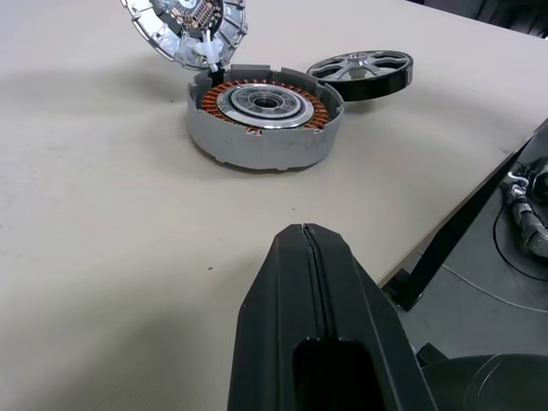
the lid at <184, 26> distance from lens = 20.7 cm
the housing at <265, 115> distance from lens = 18.9 cm
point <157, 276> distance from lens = 13.1 cm
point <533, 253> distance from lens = 124.6 cm
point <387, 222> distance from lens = 17.2 cm
